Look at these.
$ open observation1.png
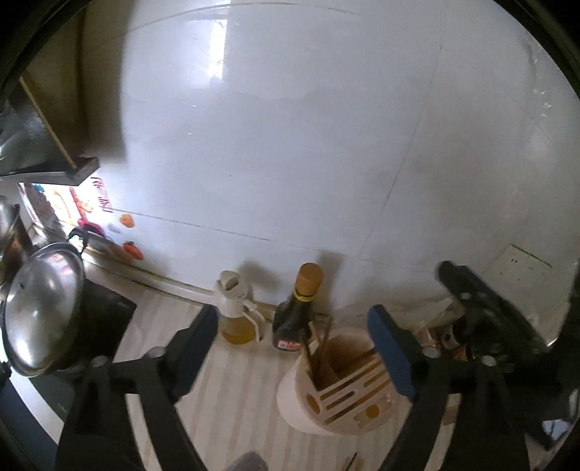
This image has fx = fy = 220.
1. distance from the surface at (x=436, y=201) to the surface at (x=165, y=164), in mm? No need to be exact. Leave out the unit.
338
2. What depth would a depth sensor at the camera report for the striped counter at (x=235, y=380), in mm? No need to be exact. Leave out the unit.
357
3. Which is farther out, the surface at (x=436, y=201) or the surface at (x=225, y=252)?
surface at (x=225, y=252)
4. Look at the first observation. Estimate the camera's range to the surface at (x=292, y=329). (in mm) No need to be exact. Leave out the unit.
338
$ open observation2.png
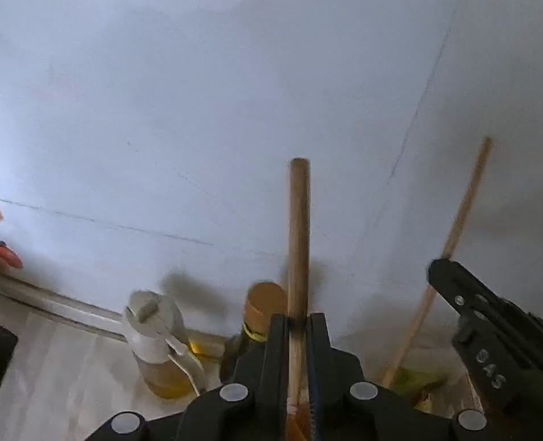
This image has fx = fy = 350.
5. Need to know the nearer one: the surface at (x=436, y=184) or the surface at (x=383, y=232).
surface at (x=436, y=184)
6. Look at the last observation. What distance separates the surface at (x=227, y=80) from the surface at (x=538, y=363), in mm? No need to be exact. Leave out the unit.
205
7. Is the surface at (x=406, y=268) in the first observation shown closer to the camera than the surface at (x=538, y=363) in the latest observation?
no
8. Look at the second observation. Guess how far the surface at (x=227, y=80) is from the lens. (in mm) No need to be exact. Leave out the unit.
190
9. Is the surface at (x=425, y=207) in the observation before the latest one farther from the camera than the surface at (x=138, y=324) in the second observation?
no
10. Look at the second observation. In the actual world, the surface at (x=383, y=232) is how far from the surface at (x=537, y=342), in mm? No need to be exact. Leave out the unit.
167
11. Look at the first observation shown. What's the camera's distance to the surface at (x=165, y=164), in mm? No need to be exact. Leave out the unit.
237
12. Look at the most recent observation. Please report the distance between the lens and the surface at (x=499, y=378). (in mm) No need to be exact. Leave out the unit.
100
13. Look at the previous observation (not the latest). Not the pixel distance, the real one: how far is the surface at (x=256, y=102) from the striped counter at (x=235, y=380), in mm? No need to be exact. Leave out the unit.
438
